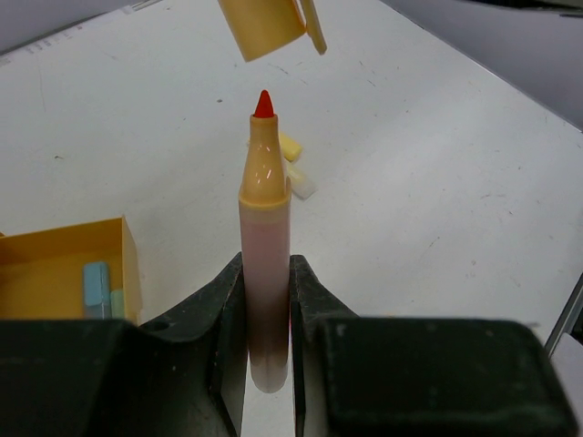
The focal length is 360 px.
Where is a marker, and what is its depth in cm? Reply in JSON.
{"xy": [266, 191], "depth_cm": 9.2}
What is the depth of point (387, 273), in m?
0.395
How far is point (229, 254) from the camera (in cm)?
38.0
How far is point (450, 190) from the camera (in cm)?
46.0
